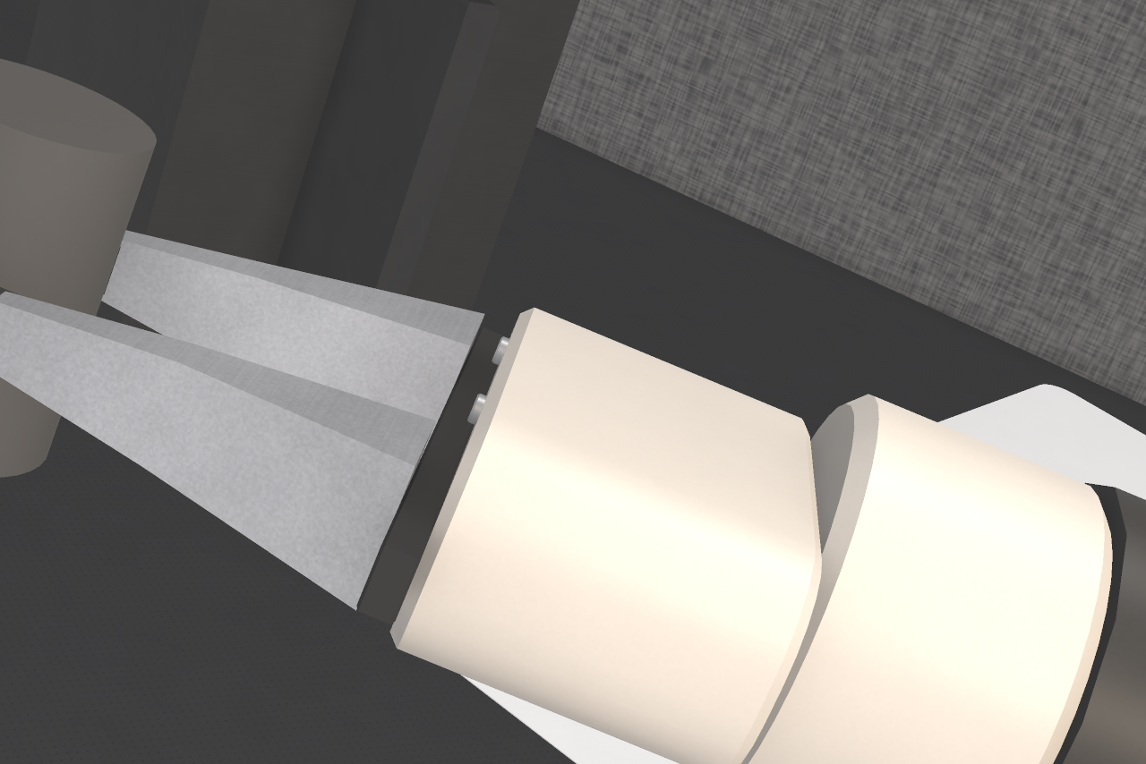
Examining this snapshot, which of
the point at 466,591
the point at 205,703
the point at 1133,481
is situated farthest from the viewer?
the point at 205,703

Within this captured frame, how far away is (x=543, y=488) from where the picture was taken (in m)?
0.311

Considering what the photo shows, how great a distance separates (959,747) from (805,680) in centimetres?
2.6

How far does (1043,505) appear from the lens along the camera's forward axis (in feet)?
1.108

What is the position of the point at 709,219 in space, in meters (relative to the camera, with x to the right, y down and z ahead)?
(0.226, -0.269, 3.468)

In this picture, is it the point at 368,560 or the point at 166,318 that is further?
the point at 166,318

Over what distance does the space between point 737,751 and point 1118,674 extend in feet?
0.199

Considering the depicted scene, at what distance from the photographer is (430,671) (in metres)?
1.994

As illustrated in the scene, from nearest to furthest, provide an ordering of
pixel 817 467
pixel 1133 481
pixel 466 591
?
1. pixel 466 591
2. pixel 817 467
3. pixel 1133 481

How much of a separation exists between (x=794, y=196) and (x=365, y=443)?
320.2 centimetres

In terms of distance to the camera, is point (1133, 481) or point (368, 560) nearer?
point (368, 560)

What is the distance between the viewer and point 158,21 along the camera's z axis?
2111 mm

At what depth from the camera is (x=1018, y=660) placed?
1.059 ft

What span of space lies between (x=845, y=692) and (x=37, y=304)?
0.457 ft

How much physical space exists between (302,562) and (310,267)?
1865 millimetres

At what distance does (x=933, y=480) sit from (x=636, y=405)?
51 mm

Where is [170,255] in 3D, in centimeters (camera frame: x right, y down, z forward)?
(-7.1, -2.2, 37.2)

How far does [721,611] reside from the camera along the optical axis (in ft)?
1.018

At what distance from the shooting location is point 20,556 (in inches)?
76.25

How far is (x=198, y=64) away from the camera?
205.1 cm

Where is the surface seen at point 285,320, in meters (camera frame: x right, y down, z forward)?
(-0.051, -0.011, 0.373)

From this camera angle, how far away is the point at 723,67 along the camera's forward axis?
345.2 centimetres

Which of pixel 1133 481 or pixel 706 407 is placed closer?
pixel 706 407
